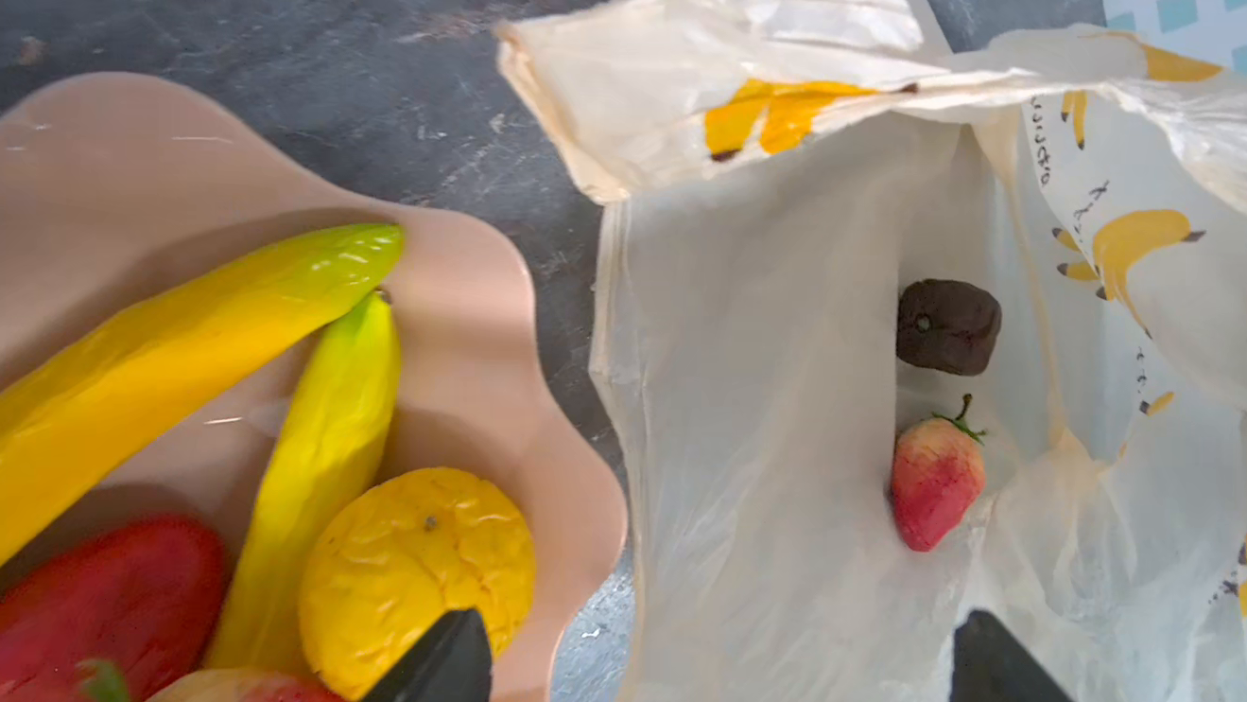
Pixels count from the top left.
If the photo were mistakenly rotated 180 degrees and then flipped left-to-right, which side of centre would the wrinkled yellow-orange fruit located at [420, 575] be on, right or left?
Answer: Left
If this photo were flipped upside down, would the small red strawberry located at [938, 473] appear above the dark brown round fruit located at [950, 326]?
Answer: Yes
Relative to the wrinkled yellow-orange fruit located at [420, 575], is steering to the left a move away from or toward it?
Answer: Toward
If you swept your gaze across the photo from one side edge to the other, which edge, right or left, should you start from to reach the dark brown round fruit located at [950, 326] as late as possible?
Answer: Left
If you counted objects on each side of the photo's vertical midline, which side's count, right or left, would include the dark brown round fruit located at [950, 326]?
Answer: Right
